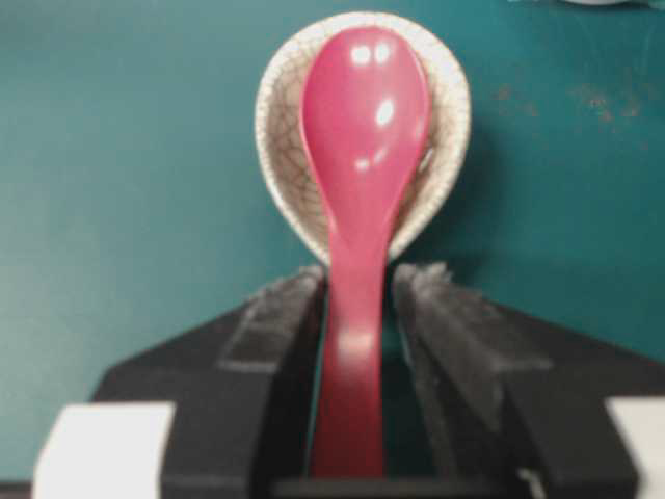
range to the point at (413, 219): 0.186 meters
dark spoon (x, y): not in frame
